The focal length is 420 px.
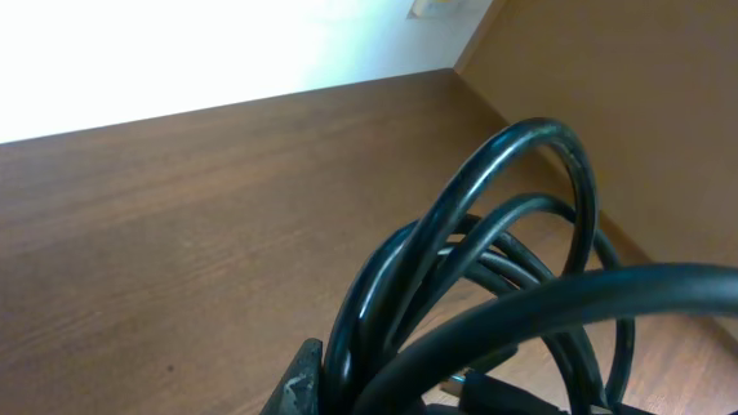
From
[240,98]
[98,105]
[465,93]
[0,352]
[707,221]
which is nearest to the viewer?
[0,352]

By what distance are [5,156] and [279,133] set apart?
0.32 meters

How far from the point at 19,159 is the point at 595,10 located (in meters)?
0.88

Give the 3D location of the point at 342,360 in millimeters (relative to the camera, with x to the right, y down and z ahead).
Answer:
(-6, 32, 86)

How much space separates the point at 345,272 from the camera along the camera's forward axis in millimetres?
512

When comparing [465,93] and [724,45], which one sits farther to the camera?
[465,93]

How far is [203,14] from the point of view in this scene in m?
0.49

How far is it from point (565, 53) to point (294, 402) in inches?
34.60

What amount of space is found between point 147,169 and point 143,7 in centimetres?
18.0

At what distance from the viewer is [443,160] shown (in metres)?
0.73

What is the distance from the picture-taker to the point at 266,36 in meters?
0.57

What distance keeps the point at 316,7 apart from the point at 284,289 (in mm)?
392

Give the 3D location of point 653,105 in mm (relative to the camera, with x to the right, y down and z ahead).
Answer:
(475, -171, 714)

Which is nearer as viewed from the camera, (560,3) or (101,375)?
(101,375)

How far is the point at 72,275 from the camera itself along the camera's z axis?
39.2 cm

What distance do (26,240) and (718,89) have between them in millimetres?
926

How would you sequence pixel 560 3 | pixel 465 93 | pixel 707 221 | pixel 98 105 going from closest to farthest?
pixel 98 105
pixel 707 221
pixel 560 3
pixel 465 93

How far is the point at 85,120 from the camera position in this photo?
493 millimetres

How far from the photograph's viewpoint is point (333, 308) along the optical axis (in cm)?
47.6

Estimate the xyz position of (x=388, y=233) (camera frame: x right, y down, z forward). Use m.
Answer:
(0.027, 0.037, 0.578)

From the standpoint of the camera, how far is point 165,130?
21.36 inches

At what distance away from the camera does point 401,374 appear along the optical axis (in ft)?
0.24

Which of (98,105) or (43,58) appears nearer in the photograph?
(43,58)
